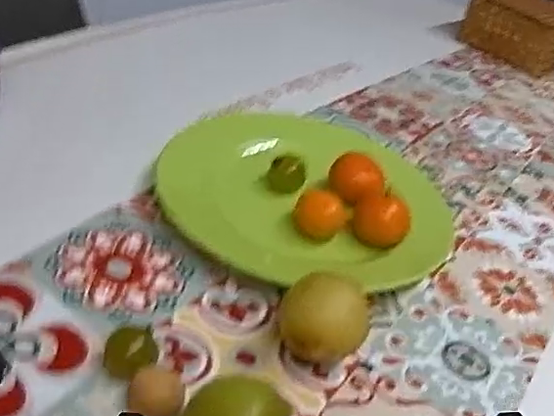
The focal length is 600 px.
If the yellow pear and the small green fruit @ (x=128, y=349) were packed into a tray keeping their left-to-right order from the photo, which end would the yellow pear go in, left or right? Right
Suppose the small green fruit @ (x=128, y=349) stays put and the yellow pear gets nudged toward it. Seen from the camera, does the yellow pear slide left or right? Left
